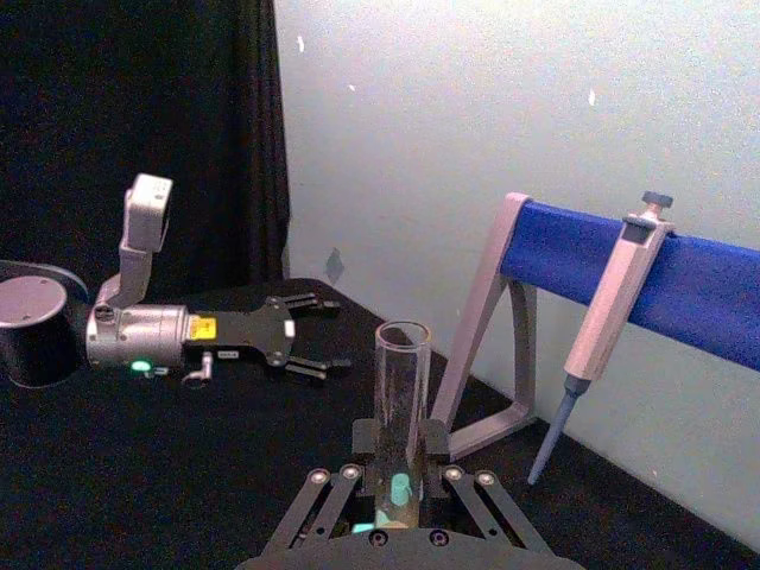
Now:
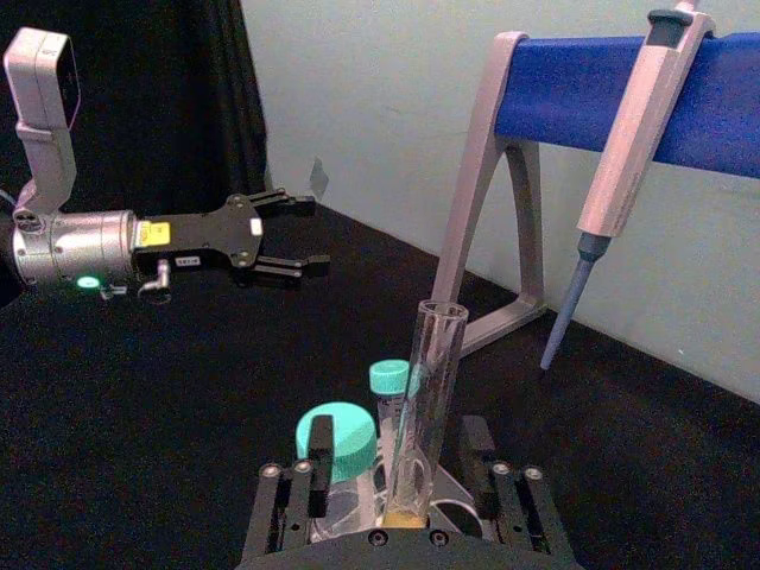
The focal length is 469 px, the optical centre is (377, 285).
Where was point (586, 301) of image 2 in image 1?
[574, 419]
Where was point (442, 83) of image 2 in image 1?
[456, 207]
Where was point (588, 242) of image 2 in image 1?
[572, 382]
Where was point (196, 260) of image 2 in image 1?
[235, 354]
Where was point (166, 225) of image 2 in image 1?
[213, 320]
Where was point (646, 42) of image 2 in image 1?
[621, 236]
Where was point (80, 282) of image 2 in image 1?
[134, 365]
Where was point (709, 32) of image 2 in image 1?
[670, 232]
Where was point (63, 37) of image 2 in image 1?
[169, 182]
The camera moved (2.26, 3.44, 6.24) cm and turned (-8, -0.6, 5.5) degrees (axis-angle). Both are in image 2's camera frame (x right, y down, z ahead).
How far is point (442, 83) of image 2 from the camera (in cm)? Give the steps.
In image 1: (456, 207)
Lens distortion: small
Corrected for the turn = (456, 207) rotated by (8, 0.6, -5.5) degrees = (453, 130)
Parallax in y = 130 - 83 = 47 px
Pixels from centre = 130 - 285 = -155 px
Depth = (focal length * move down - pixels from centre * move ahead) / parallax = (469 * 3.44 - (-155) * 6.24) / 47 = (1613.36 - (-967.2)) / 47 = 2580.56 / 47 = 54.9 cm
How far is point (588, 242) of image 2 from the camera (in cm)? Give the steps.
In image 1: (572, 382)
Lens distortion: small
Corrected for the turn = (572, 382) rotated by (8, 0.6, -5.5) degrees = (580, 297)
Parallax in y = 297 - 242 = 55 px
Pixels from centre = 297 - 285 = 12 px
Depth = (focal length * move down - pixels from centre * move ahead) / parallax = (469 * 3.44 - 12 * 6.24) / 55 = (1613.36 - 74.88) / 55 = 1538.48 / 55 = 28.0 cm
